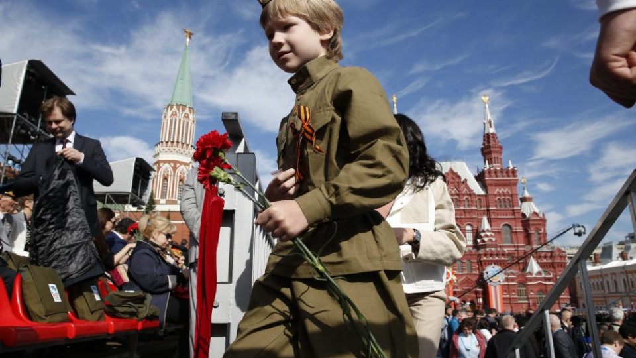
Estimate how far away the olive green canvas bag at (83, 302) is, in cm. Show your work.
Endpoints: (85, 280), (95, 321)
Actual size ~ 29.1 cm
Size in pixels = sqrt((95 - 85)**2 + (321 - 280)**2) = 42 px
Focal length ~ 410 px
Distance from the camera = focal length * actual size / size in pixels = 410 * 29.1 / 42 = 284.1 cm
